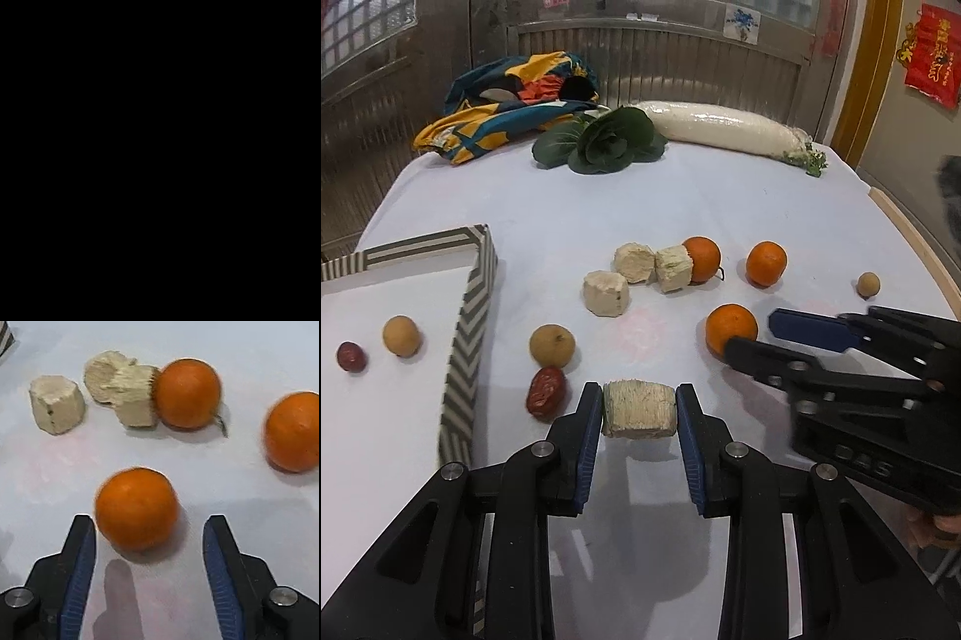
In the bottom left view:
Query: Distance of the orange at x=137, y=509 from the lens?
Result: ~12.7 cm
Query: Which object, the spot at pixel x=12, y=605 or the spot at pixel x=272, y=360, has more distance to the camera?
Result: the spot at pixel x=272, y=360
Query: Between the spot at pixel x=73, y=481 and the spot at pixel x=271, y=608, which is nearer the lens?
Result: the spot at pixel x=271, y=608
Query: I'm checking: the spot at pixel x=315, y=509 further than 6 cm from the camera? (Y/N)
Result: Y
